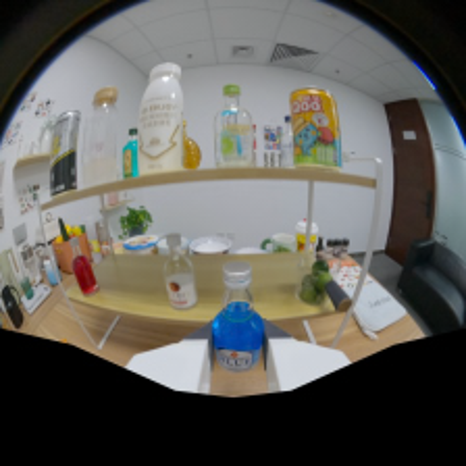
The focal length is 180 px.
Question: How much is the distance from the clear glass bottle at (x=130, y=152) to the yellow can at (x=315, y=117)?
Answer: Around 11.2 in

